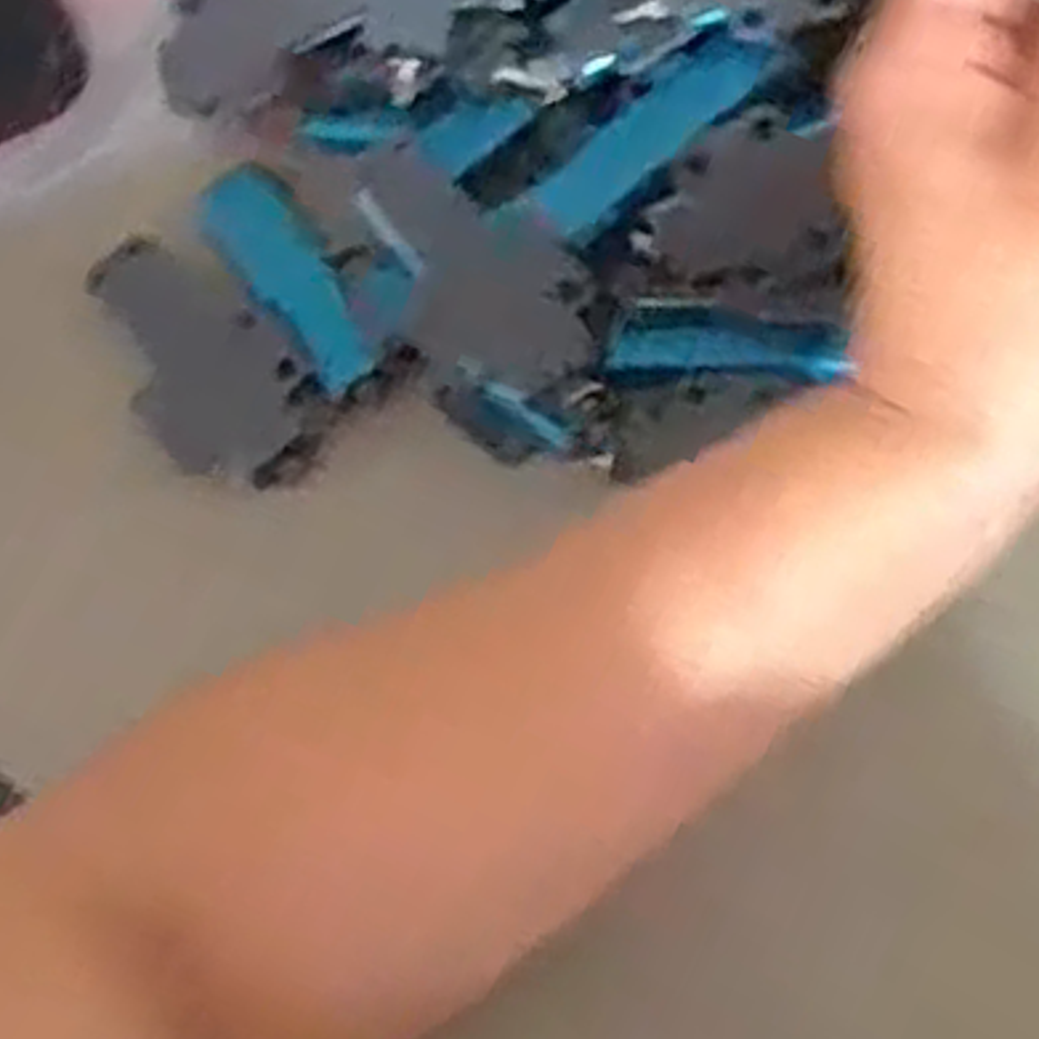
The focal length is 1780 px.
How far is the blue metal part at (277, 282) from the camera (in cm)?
46.9
